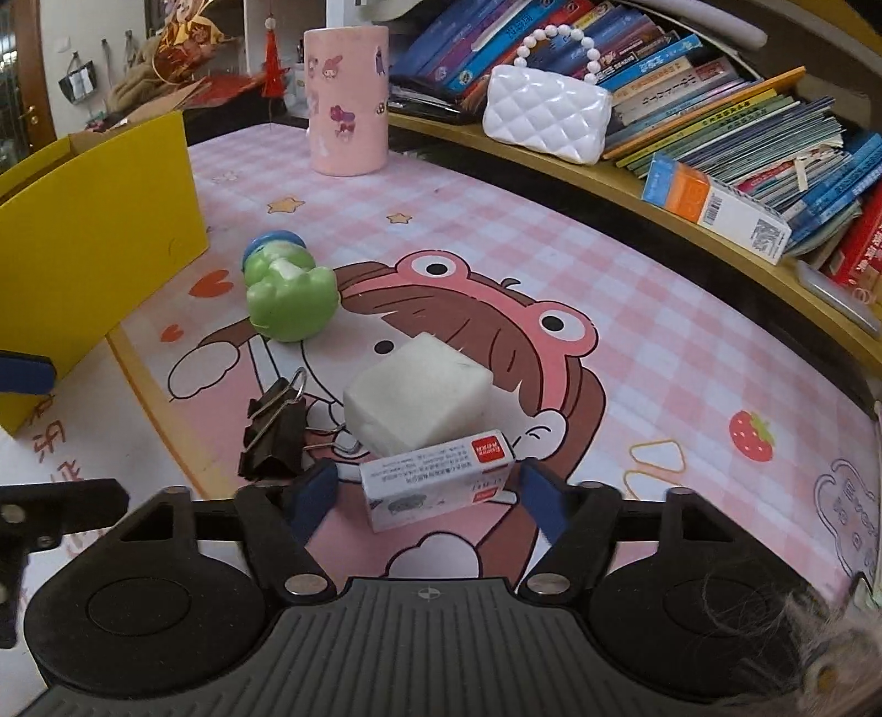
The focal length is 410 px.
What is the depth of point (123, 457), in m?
0.158
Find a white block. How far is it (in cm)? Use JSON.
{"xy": [427, 394], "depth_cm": 16.1}
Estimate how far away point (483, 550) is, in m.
0.146
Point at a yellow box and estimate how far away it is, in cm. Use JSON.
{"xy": [99, 217], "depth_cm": 17.9}
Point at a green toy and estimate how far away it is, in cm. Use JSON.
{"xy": [292, 294], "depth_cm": 19.0}
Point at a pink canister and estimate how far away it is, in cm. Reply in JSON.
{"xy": [347, 60], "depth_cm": 29.8}
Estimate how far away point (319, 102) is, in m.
0.332
